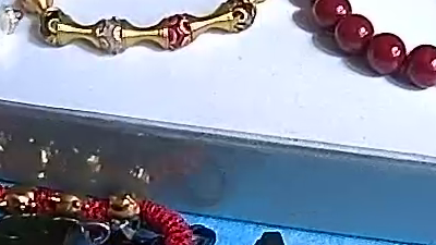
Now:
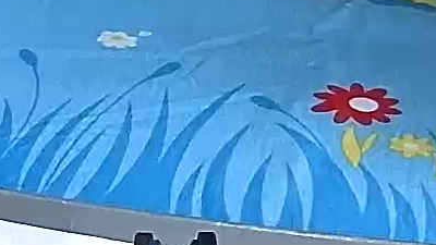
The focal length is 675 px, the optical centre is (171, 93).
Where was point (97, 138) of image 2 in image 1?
out of view
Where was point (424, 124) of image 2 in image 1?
out of view
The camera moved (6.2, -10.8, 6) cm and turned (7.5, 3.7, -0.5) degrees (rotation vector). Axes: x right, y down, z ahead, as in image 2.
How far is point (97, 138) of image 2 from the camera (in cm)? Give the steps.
Same point in image 1: out of view, so can't triangulate
Depth ≈ 28.9 cm
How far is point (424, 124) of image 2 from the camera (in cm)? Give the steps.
Same point in image 1: out of view, so can't triangulate
Depth ≈ 29.2 cm
